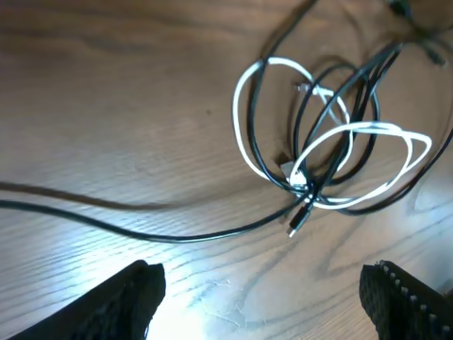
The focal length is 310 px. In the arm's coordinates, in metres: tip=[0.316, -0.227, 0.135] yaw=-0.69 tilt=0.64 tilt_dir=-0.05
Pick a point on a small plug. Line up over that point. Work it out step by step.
Small plug: pixel (295, 225)
Spot straight below the gripper: (160, 201)
Error right in the image ≈ 0.115 m
Error up in the image ≈ -0.031 m
Image right, in the arm's axes = (cos(yaw), sin(yaw)) = (cos(-0.69), sin(-0.69)) = (0.771, -0.637)
Image up, in the arm's axes = (-sin(yaw), cos(yaw)) = (0.637, 0.771)
Move = error right × image right + error up × image up = 0.115 × (0.771, -0.637) + (-0.031) × (0.637, 0.771) = (0.069, -0.097) m
New position = tip + move = (0.316, -0.227) + (0.069, -0.097) = (0.385, -0.324) m
Length of the move = √(0.069² + (-0.097)²) = 0.119 m
Lined up already (within 0.02 m)? 0.119 ≥ 0.02, so no
